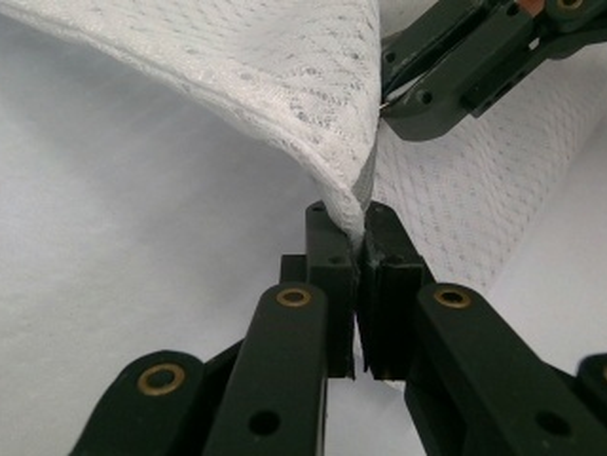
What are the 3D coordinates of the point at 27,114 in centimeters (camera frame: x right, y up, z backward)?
(-7.6, 3.1, -11.4)

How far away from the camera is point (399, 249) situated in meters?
0.08

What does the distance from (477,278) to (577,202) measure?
2.91 inches

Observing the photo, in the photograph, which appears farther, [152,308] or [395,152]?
[395,152]

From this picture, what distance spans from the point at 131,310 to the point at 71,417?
28 millimetres

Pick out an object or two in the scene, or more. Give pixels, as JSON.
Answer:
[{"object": "cloth", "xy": [264, 86]}]

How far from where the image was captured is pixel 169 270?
0.12 meters

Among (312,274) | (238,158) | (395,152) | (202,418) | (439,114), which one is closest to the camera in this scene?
(202,418)

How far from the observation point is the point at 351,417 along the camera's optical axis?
0.12 meters

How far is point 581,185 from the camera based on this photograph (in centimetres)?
18.8

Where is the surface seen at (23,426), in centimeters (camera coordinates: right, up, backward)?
(-6.5, -4.6, -9.6)

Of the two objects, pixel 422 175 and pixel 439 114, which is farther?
pixel 422 175

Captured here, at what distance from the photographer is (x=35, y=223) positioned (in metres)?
0.11

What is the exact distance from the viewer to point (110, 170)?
0.12 metres

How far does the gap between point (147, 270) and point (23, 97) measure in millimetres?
59

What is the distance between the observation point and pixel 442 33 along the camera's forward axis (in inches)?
4.23

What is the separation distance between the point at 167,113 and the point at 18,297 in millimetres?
65

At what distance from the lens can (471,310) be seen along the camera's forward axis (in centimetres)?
6.7
